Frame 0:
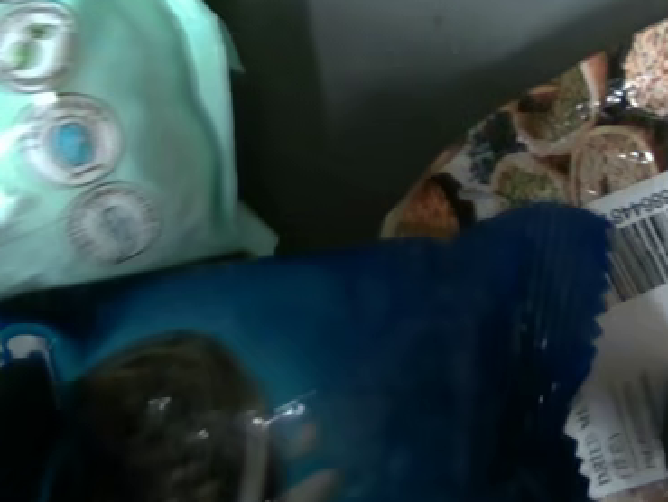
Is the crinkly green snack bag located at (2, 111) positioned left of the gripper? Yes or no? Yes.
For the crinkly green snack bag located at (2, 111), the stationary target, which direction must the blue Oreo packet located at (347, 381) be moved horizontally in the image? Left.
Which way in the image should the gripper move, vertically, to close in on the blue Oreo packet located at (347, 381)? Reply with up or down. Up.
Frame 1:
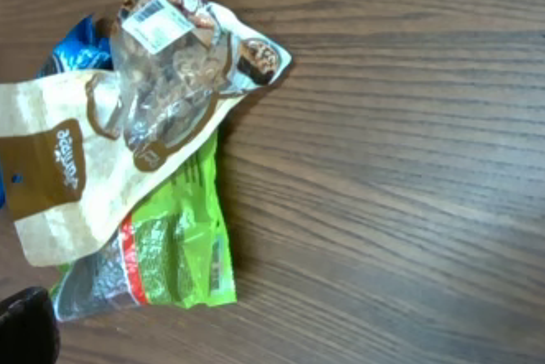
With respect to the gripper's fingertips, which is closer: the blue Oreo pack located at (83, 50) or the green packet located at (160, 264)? The green packet.
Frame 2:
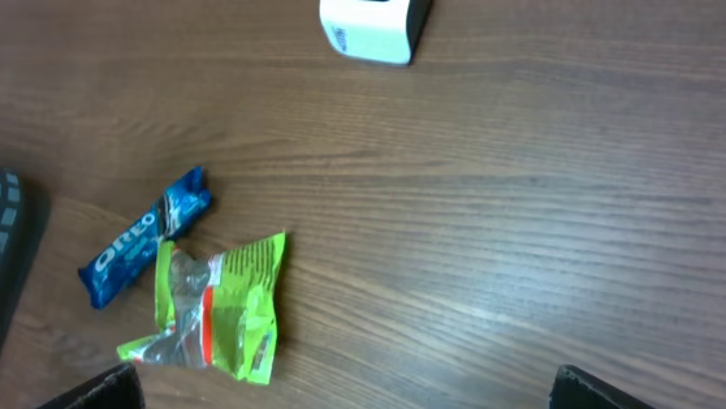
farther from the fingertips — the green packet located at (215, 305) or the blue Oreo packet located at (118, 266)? The blue Oreo packet.
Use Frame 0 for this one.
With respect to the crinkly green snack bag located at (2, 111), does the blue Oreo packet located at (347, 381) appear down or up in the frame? Down.
